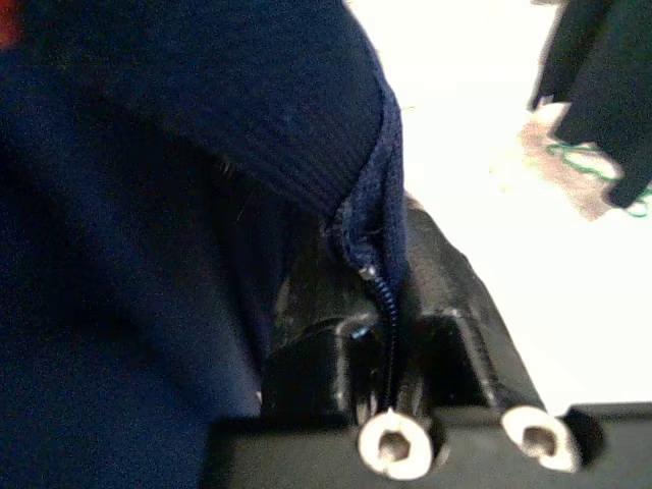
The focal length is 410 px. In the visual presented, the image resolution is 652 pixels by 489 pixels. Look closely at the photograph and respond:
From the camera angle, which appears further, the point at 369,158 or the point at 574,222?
the point at 574,222

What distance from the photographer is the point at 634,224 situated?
867 mm

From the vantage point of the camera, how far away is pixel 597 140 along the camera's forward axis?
0.815m

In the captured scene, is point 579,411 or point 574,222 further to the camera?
point 574,222

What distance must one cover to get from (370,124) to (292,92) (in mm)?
13

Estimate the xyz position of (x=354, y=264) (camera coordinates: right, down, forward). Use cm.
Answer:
(0.5, 0.4, 6.1)

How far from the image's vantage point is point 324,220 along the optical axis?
2.41 inches

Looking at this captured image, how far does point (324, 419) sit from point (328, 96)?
0.048 metres

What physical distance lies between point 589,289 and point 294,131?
937mm

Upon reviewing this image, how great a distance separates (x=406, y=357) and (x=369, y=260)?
1.5 cm

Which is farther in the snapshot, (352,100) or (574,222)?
(574,222)

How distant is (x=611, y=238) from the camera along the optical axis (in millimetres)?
861

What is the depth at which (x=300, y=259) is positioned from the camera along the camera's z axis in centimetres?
6.6

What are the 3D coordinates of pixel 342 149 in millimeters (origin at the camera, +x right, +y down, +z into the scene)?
(3, -13, 58)

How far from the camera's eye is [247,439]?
0.184 ft

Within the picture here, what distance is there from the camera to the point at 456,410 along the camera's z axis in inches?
2.42

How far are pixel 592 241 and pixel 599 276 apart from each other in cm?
8.4

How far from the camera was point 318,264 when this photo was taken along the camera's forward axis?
6.3 cm

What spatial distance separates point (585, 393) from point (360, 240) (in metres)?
0.833

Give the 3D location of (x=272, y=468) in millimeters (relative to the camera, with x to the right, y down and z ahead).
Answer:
(-7, 30, 52)

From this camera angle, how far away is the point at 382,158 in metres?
0.060
